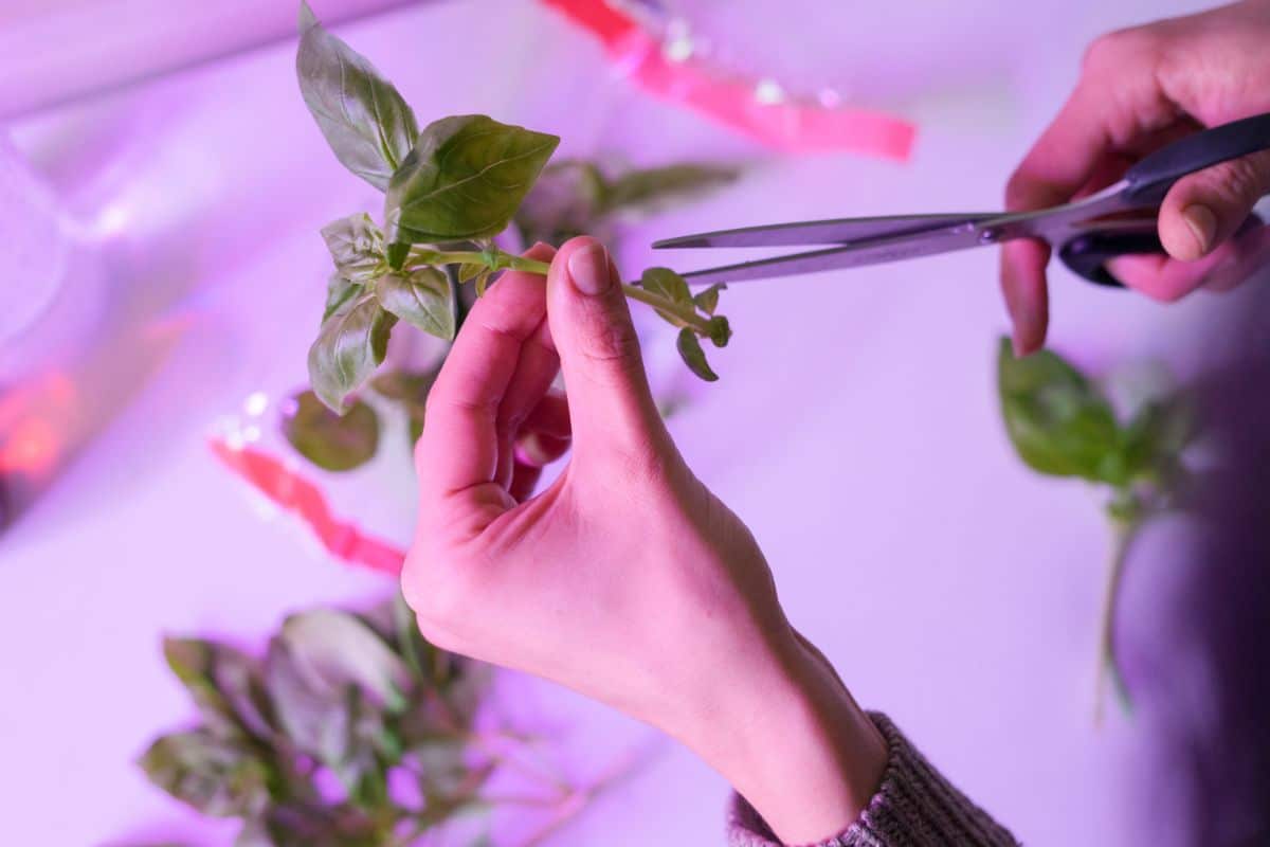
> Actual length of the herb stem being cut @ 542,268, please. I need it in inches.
2.9
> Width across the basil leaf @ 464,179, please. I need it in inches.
1.1
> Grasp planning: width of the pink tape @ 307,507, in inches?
0.5
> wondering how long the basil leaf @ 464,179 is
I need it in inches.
1.6
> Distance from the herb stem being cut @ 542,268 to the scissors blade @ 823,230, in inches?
3.3
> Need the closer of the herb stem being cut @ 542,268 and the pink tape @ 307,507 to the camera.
herb stem being cut
